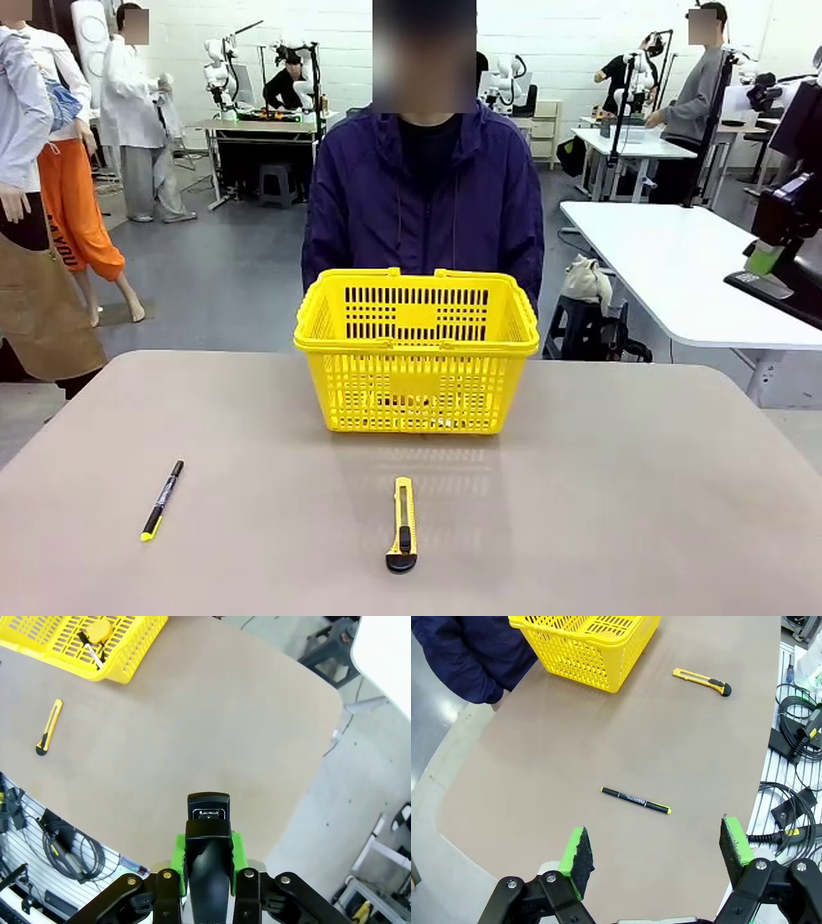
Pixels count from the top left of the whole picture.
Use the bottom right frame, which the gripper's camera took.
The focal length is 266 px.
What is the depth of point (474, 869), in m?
1.191
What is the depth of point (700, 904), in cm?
40.4
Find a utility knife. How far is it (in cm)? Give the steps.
Location: (700, 680)
Edge pixels: (674, 669), (731, 692)
Size in the image = sqrt((731 - 674)^2 + (692 - 669)^2) = 61 px
Physical size ≈ 14.5 cm
Distance = focal length * physical size / size in the image = 266 * 14.5 / 61 = 63.2 cm
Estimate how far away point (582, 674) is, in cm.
54.1
